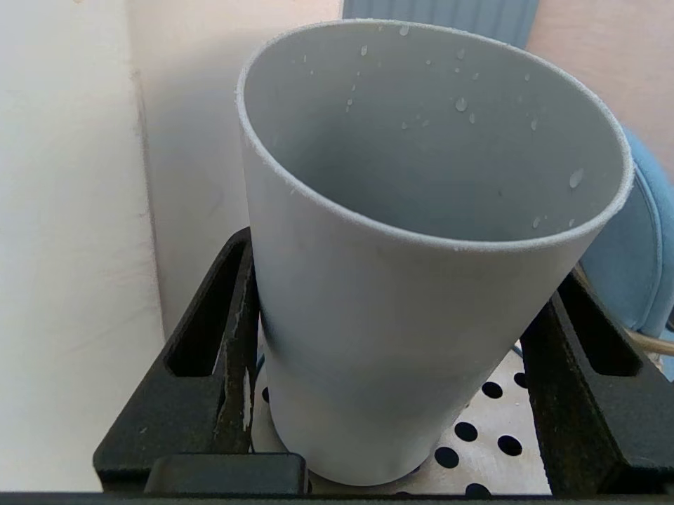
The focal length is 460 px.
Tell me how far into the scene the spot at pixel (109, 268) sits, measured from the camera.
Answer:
0.113 meters.
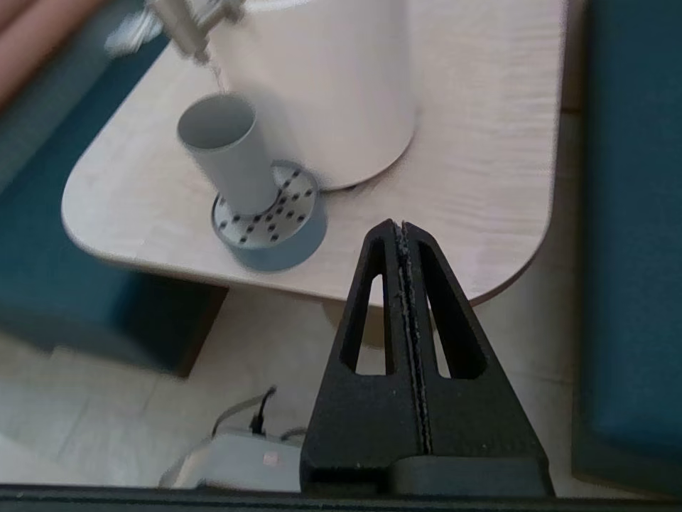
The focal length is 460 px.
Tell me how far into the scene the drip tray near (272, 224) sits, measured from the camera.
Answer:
0.482 meters.
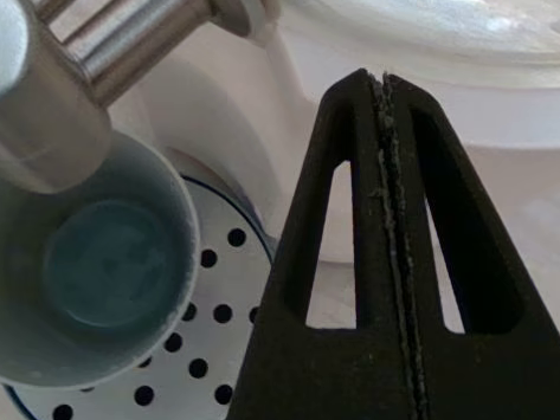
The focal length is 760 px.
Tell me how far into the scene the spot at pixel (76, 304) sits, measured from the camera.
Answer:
0.323 meters.
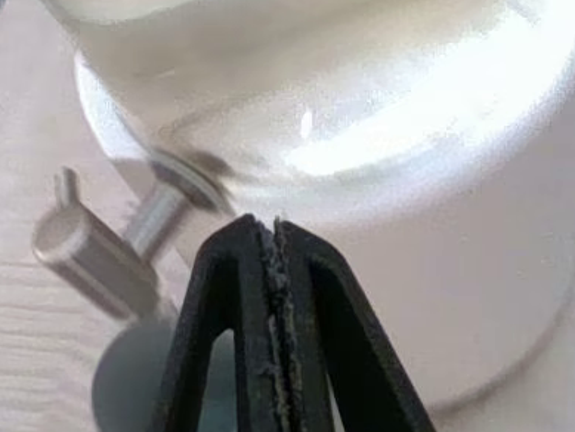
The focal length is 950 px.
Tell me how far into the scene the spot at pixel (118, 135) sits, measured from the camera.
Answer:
0.376 meters.
